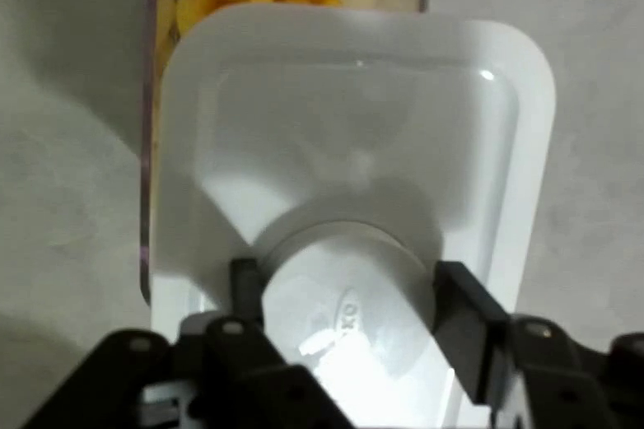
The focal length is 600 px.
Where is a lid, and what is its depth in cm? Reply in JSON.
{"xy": [357, 122], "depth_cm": 16.4}
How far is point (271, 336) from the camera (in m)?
0.166
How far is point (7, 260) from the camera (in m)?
0.415
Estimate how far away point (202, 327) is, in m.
0.139
